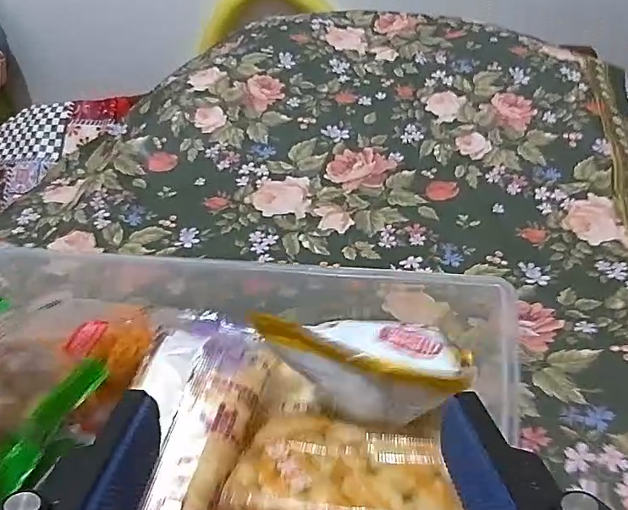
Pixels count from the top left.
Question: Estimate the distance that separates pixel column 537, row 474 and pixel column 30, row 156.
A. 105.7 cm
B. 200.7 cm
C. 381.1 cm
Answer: A. 105.7 cm

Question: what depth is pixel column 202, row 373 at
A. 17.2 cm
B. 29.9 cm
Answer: A. 17.2 cm

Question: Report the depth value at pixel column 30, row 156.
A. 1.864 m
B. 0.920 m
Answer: B. 0.920 m

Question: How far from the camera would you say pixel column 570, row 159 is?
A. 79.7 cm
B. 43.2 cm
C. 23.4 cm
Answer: B. 43.2 cm

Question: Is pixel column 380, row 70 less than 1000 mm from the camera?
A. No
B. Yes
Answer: B. Yes

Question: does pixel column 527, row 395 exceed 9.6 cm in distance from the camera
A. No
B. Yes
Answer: B. Yes

